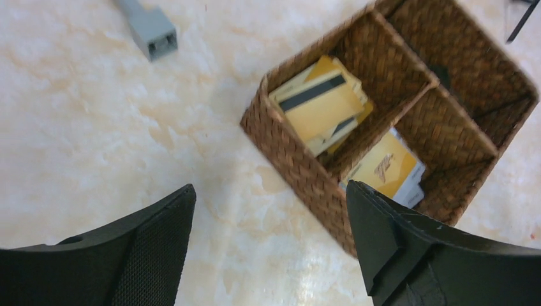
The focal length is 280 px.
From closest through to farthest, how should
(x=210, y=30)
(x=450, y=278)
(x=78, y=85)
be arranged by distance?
(x=450, y=278) < (x=78, y=85) < (x=210, y=30)

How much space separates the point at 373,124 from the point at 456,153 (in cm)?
9.3

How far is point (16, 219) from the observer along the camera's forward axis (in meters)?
0.210

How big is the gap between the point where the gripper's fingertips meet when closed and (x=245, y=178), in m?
0.120

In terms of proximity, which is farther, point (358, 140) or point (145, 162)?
point (358, 140)

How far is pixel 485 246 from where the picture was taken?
7.2cm

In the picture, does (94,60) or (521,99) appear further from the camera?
(521,99)

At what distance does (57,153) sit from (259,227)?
184 millimetres

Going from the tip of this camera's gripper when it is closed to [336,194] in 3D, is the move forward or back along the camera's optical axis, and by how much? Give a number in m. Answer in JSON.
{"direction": "forward", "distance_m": 0.057}

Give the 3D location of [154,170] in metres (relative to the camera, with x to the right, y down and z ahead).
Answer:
(-0.108, 0.016, 0.246)

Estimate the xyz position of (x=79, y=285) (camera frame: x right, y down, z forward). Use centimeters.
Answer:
(-4.2, 2.8, 5.8)

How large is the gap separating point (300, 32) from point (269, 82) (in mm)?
145

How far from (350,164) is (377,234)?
0.107 m

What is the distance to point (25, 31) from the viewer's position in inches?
9.72

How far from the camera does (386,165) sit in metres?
0.289

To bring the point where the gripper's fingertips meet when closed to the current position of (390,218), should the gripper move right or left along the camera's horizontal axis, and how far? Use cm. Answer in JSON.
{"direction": "right", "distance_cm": 4.2}

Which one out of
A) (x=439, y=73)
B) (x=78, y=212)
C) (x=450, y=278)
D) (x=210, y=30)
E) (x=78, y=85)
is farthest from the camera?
(x=439, y=73)

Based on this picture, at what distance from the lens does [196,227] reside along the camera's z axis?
24.3 cm

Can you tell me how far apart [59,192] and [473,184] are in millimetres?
353

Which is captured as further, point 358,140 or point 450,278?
point 358,140

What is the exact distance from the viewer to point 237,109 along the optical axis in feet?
0.924

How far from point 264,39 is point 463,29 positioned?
0.739 feet

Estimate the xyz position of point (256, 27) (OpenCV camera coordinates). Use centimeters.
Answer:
(-2.1, -14.3, 31.3)

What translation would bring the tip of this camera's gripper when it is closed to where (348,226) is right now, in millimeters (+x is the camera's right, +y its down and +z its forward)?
(60, 41, 78)

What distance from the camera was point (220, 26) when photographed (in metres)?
0.301

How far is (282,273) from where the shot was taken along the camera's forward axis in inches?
9.92

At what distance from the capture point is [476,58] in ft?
1.036
